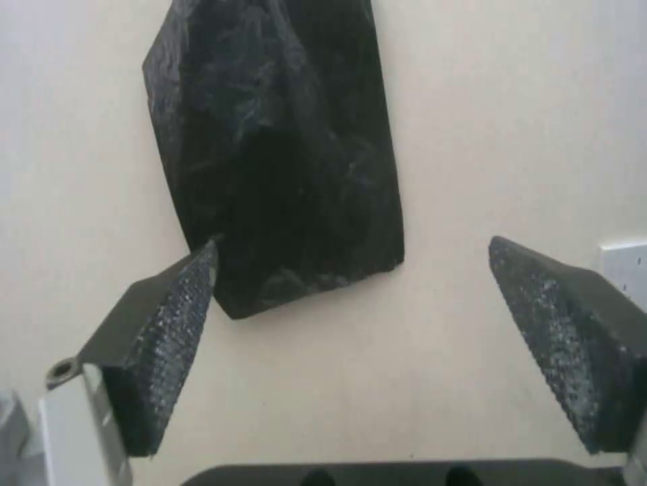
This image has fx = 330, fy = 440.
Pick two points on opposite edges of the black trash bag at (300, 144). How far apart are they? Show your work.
Physical size: about 29.1 cm
Opposite edges: (163, 165), (389, 131)
Size in the image = sqrt((389 - 163)^2 + (165 - 131)^2) = 229 px
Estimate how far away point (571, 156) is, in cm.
41.2
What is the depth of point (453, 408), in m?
0.559
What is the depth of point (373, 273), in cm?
47.6
